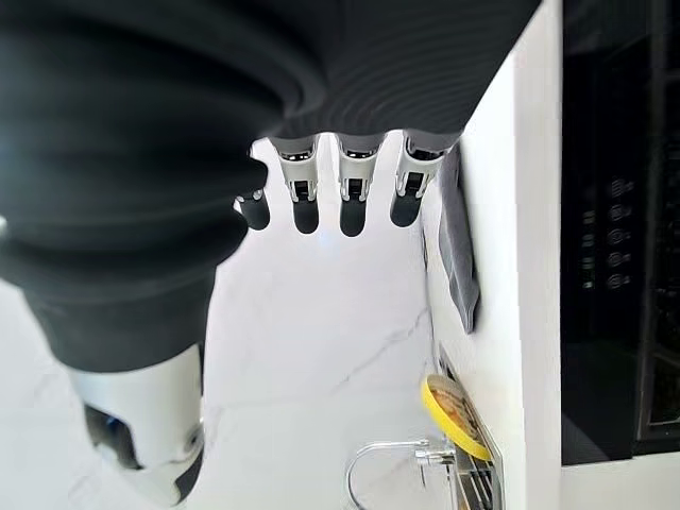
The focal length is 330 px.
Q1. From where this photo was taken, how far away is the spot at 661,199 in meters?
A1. ~0.330 m.

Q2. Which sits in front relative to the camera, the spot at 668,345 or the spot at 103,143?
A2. The spot at 103,143.

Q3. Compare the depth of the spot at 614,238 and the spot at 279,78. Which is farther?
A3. The spot at 614,238.

